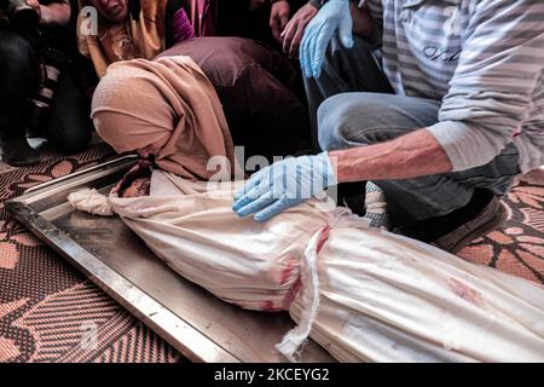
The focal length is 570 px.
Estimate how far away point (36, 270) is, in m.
1.233
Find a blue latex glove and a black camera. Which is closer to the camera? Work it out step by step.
Blue latex glove: pixel (284, 185), depth ≈ 110.4 cm
Black camera: pixel (45, 88), depth ≈ 172.4 cm
Comparison: 110.4 < 172.4
Closer to the camera: blue latex glove
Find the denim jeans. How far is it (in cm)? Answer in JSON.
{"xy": [389, 117], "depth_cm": 116.3}
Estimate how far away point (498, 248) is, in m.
1.369
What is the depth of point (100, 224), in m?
1.362
